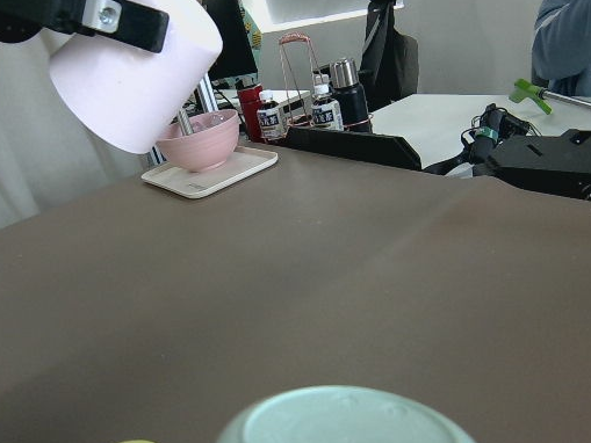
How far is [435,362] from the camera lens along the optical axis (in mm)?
470

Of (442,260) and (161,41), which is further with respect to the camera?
(442,260)

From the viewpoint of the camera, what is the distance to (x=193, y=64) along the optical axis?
1.158 ft

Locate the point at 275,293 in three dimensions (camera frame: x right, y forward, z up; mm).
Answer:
(-24, 641, -87)

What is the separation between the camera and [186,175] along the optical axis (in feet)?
3.889

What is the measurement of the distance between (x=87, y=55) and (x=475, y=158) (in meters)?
0.821

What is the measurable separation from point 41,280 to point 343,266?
51.6 centimetres

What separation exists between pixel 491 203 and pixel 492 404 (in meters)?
0.355

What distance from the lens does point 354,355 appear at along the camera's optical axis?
1.657 ft

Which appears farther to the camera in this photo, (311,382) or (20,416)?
(20,416)

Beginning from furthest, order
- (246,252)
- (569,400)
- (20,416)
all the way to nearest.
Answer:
1. (246,252)
2. (20,416)
3. (569,400)

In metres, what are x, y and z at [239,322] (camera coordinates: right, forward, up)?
(-0.063, 0.605, -0.115)

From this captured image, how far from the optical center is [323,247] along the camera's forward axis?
0.720 m

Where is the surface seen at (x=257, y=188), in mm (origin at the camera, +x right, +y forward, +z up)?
(-72, 1006, 62)

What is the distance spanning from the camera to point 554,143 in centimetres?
79.1

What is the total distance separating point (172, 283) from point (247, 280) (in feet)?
0.383

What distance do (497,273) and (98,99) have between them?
42.9cm

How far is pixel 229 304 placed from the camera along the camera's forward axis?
64.6 cm

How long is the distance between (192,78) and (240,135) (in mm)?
1053

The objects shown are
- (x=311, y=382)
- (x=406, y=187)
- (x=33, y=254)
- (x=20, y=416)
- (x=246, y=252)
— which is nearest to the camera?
(x=311, y=382)

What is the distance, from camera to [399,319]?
21.15 inches

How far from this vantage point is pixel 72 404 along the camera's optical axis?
54.6 centimetres

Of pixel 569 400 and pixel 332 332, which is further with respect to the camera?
pixel 332 332
